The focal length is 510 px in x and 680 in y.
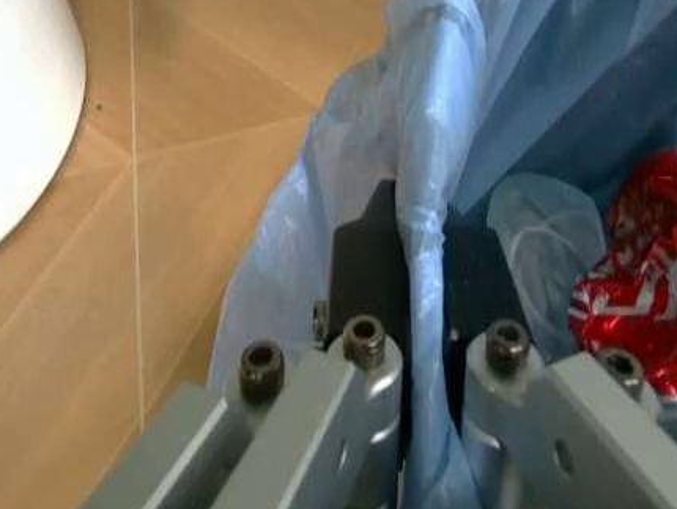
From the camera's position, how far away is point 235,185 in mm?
526

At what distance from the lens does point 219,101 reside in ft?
1.84

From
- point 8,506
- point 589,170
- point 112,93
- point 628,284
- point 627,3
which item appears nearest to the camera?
point 627,3

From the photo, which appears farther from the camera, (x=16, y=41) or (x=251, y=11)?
(x=251, y=11)

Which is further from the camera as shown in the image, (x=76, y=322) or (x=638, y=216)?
(x=76, y=322)

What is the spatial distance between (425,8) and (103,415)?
0.44 m

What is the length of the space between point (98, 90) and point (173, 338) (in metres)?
0.24

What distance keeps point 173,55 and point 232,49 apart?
0.07 metres

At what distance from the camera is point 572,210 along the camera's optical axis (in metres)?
0.23

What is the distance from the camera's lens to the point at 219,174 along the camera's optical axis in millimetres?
531

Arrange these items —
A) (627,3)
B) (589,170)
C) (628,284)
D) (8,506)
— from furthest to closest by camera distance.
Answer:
(8,506) > (589,170) > (628,284) > (627,3)

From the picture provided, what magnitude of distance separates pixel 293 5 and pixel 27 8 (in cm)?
28.0

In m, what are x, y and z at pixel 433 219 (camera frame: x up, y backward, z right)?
(0.005, -0.093, 0.018)

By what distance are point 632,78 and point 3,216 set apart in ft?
1.70

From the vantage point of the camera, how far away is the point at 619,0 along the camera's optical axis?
170 millimetres

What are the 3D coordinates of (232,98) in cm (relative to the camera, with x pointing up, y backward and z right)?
(12.9, -56.3, -11.6)

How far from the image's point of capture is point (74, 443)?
44.7cm

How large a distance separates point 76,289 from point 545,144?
1.427 ft

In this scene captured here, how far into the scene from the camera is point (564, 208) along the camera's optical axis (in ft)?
0.77

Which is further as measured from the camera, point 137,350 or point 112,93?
point 112,93

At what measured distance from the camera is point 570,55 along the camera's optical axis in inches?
7.21

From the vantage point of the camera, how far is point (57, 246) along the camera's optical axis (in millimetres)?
505

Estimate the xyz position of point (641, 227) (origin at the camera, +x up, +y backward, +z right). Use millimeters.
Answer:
(9, -215, 132)
